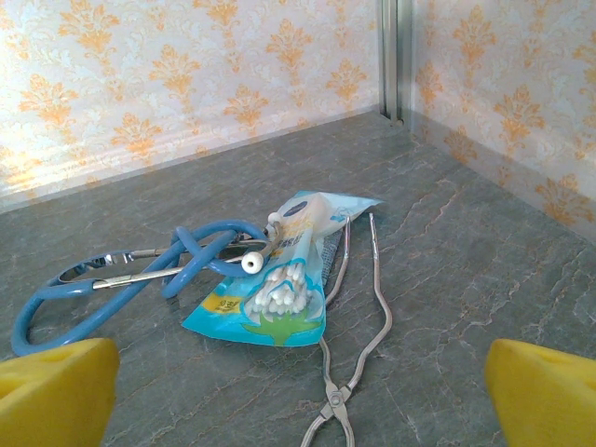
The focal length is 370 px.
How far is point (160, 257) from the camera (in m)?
0.253
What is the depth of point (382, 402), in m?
0.181
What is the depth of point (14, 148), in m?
0.416
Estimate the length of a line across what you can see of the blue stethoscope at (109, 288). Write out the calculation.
True span ≈ 19.9 cm
Edges: (14, 325), (280, 224)
Apparent span = √((280 - 14)² + (325 - 224)²) = 285 px
